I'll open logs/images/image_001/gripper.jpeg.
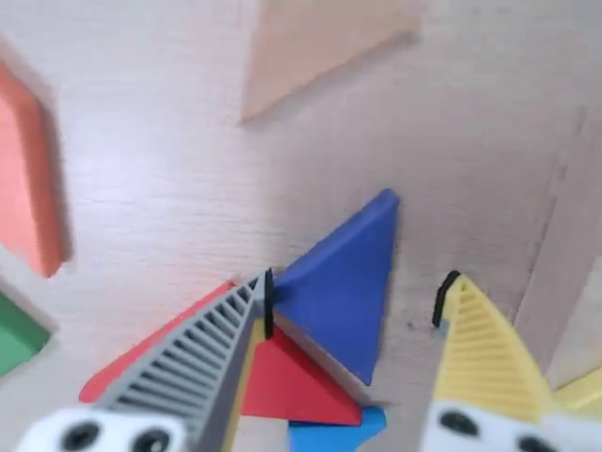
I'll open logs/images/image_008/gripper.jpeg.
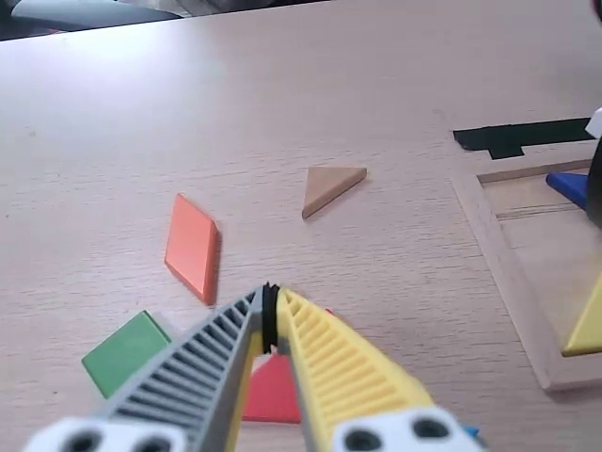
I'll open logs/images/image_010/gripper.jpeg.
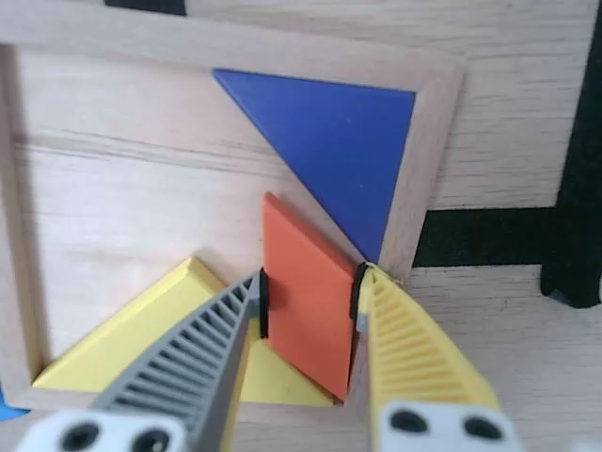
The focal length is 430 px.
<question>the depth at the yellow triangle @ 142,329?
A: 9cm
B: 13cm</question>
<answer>B</answer>
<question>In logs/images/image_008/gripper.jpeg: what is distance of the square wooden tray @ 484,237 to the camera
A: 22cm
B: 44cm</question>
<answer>A</answer>
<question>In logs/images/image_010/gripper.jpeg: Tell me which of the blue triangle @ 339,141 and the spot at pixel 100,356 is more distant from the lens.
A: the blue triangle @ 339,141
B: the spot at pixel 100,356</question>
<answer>B</answer>
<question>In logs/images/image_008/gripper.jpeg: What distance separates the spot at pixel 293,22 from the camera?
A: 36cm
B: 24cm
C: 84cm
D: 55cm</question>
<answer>A</answer>
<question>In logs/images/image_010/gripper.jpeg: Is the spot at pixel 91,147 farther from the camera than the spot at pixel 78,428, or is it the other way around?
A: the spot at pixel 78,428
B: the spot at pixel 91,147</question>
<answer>B</answer>
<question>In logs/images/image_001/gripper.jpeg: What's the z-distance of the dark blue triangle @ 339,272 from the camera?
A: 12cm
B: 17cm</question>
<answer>A</answer>
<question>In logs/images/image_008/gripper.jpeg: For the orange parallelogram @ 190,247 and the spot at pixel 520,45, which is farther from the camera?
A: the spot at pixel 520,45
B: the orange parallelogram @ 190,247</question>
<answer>A</answer>
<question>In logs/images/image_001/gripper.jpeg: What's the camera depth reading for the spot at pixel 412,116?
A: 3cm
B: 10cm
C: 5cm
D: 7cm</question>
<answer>B</answer>
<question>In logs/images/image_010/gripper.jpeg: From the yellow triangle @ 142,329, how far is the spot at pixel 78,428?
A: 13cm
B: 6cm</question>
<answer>B</answer>
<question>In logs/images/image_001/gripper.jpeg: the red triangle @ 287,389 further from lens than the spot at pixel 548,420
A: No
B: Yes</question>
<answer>B</answer>
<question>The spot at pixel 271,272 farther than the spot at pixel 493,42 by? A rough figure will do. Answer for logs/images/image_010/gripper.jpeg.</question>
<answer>2cm</answer>
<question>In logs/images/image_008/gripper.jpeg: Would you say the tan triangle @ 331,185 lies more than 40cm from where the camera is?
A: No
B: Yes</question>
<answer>A</answer>
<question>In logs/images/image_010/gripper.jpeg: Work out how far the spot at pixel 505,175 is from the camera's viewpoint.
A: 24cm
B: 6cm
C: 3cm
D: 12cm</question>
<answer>D</answer>
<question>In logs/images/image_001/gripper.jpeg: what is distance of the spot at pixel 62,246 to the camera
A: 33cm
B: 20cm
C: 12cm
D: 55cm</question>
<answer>C</answer>
